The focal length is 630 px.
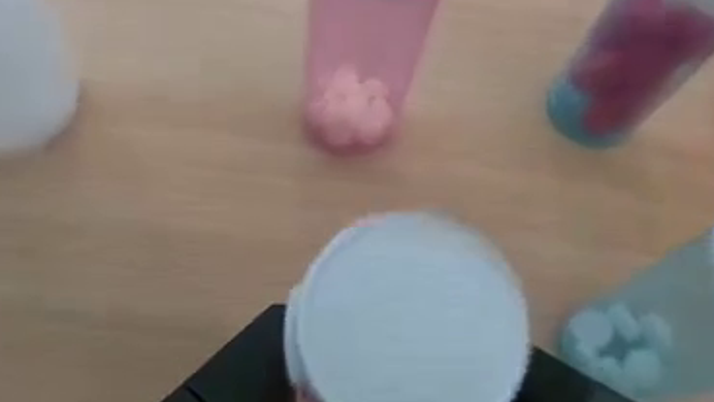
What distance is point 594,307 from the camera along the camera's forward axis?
0.418 feet

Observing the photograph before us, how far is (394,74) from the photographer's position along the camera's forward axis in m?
0.126

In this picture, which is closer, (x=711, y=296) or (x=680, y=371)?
(x=711, y=296)

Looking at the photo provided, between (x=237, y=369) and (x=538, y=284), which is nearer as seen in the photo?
(x=237, y=369)

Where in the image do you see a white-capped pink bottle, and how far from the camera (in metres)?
[406,352], 0.067 metres

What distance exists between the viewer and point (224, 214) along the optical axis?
0.139 m

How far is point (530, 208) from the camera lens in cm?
14.8

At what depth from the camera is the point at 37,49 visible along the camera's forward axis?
122mm

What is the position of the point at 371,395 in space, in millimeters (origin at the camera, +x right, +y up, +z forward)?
(1, -20, 66)

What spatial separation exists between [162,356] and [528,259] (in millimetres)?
82

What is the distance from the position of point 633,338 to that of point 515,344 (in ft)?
0.181

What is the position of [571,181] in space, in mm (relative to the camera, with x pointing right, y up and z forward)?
(50, 4, 152)

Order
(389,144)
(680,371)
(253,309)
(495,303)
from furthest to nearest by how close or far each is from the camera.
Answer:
(389,144)
(253,309)
(680,371)
(495,303)

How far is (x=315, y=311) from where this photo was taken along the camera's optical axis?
0.069 metres

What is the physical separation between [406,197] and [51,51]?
0.081m

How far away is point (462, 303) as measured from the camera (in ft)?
0.228

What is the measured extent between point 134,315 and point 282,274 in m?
0.032

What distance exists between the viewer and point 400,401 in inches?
2.58
